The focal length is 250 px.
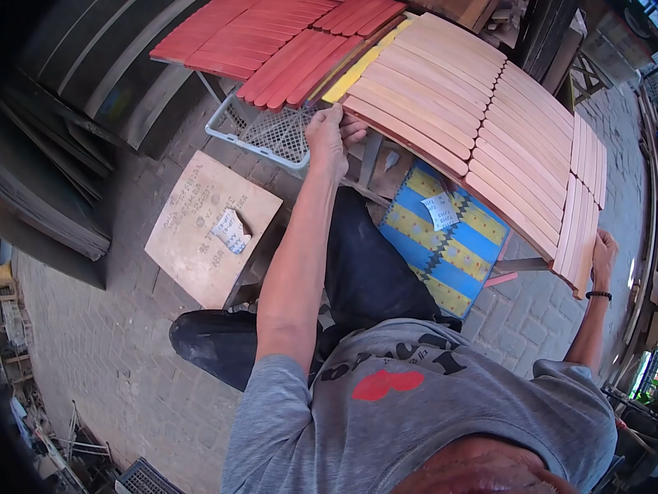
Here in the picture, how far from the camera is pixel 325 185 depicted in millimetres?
353

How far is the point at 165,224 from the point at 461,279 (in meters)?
0.89

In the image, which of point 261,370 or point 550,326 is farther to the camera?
point 550,326

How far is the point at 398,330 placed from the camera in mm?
375

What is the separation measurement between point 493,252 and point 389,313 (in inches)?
18.45

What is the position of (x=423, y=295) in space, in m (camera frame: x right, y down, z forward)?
(0.199, 0.104, 0.501)

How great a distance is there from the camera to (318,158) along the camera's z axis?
13.78 inches

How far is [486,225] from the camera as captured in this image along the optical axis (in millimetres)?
683

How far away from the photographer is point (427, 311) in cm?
46.6

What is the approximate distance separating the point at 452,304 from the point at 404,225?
0.29 meters

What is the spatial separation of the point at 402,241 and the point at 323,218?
16.84 inches

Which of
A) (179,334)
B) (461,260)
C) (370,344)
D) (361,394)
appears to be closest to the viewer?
(361,394)

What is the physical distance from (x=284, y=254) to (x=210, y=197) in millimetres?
391

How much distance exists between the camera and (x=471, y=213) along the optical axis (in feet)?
2.27

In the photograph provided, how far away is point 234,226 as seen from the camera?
58.9 cm

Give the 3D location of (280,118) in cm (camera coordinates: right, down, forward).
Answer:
(-17.3, -43.2, 76.8)

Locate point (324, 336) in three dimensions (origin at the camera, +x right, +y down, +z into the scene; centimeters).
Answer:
(-1.2, 18.0, 49.1)

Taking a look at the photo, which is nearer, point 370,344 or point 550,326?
point 370,344

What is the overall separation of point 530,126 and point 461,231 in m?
0.41

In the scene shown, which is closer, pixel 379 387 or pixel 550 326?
pixel 379 387

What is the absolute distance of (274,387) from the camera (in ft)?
0.75

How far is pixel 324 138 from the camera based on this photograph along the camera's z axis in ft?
1.15

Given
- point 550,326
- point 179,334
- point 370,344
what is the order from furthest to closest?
point 550,326
point 179,334
point 370,344
